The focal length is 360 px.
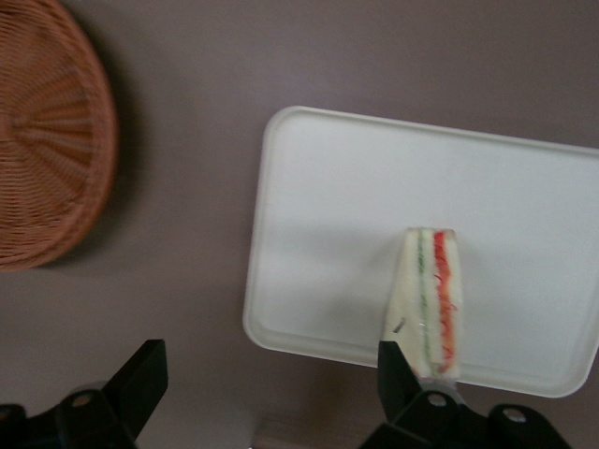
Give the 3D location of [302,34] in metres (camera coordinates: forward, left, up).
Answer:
(0.349, -0.001, 0.189)

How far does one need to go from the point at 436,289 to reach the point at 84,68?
1.260ft

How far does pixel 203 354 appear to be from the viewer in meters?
0.430

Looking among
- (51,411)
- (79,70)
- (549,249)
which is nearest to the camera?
(51,411)

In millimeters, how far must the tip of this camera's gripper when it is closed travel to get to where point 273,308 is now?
250

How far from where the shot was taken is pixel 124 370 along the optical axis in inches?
4.77

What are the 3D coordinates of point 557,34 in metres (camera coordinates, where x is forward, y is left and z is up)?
(0.331, -0.234, 0.179)

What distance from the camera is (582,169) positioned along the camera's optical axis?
1.159ft

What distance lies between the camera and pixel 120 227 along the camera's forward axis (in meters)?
0.404

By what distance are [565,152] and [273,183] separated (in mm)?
289

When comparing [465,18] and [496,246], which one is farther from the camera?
[496,246]

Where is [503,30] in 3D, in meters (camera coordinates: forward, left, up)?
(0.334, -0.186, 0.184)

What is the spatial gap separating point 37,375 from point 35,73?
359 mm

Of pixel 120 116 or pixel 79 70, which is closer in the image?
pixel 79 70

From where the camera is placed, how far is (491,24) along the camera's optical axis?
0.334 meters

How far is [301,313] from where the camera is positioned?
1.341 ft

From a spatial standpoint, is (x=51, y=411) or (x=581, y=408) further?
(x=581, y=408)

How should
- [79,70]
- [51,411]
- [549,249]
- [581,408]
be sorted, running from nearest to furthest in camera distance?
1. [51,411]
2. [79,70]
3. [549,249]
4. [581,408]

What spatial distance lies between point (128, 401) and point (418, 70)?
0.353m

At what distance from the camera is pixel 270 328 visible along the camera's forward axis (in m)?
0.416

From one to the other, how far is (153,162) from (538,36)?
39.5cm

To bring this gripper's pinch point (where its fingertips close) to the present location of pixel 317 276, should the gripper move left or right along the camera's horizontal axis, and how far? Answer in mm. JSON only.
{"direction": "right", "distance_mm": 29}

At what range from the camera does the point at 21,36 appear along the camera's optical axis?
1.171 feet

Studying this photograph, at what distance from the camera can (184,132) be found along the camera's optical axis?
1.237ft

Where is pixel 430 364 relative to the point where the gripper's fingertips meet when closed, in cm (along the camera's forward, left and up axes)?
(18.2, -13.6, -7.7)

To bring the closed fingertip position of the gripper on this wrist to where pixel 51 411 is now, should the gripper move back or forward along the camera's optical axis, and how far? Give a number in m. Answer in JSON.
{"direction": "back", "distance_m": 0.059}

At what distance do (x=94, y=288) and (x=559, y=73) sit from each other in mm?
536
